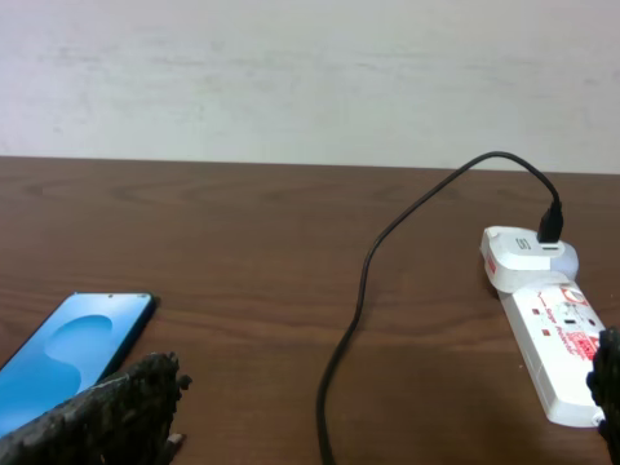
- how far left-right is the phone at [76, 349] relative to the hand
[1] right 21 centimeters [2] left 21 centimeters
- 2
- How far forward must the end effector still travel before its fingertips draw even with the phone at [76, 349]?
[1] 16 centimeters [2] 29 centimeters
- 1
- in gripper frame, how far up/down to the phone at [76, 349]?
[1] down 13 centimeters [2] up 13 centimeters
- 1
